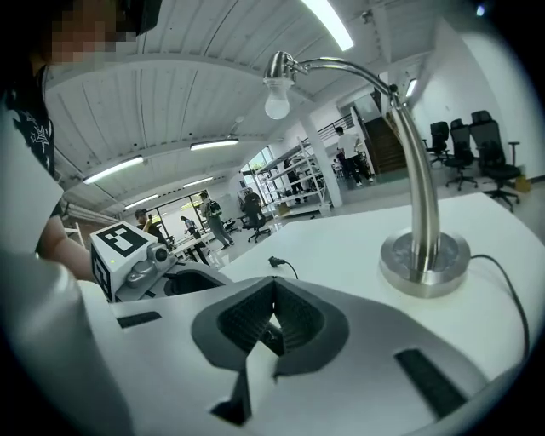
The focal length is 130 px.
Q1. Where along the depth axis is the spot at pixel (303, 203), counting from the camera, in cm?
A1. 417 cm

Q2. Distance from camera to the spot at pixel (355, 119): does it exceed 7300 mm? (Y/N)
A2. N

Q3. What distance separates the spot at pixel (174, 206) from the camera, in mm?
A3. 4137 mm

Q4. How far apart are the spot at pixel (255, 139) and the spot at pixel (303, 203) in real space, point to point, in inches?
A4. 100 in

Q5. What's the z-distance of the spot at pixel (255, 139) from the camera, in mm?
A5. 3583 mm

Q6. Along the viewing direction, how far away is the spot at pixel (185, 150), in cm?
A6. 243 cm

